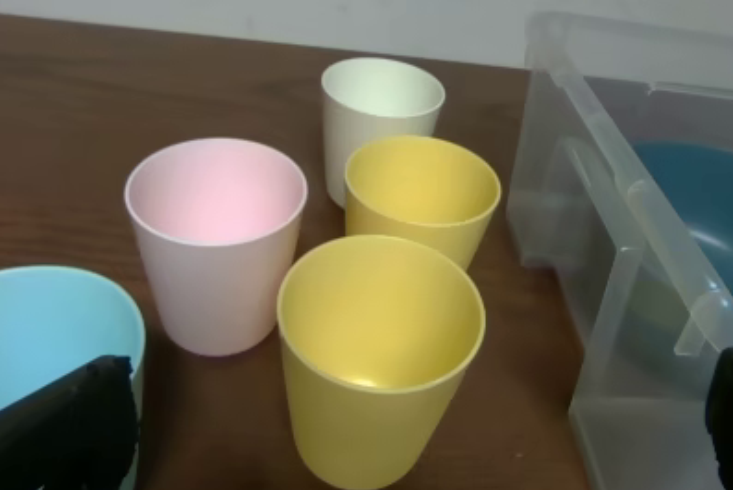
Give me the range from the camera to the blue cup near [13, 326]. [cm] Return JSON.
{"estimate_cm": 20.8}
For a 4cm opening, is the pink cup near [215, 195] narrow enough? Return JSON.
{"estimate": false}
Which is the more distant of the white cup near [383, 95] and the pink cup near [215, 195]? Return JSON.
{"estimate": "white cup"}
